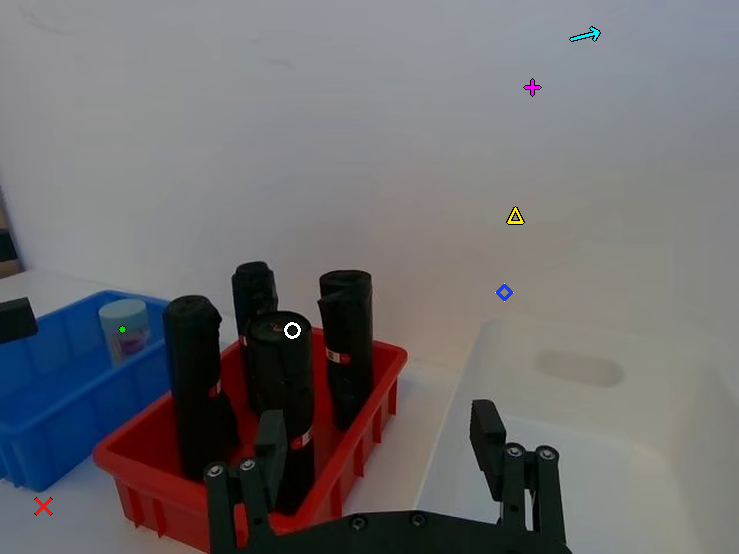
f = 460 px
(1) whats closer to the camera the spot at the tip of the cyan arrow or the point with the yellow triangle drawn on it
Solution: the spot at the tip of the cyan arrow
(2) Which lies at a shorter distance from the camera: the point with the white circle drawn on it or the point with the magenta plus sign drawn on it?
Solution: the point with the white circle drawn on it
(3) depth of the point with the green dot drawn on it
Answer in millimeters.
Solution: 508 millimetres
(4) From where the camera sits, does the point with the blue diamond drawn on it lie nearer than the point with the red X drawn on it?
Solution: no
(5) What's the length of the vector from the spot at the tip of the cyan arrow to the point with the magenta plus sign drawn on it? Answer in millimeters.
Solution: 66 millimetres
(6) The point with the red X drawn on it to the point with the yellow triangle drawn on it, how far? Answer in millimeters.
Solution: 502 millimetres
